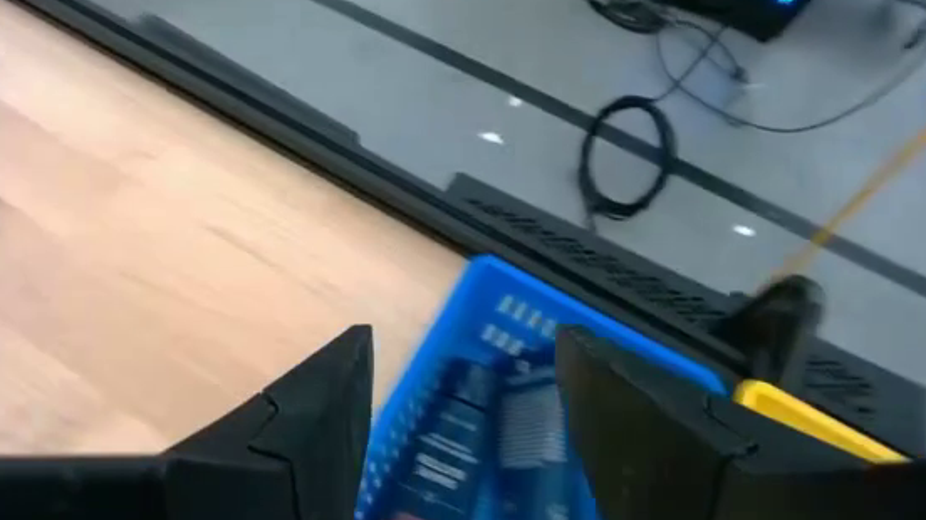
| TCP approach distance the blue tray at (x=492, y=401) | 4 in |
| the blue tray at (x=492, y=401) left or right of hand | right |
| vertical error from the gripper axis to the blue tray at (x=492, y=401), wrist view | 4 in down |
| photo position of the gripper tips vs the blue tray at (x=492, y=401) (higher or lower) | higher |
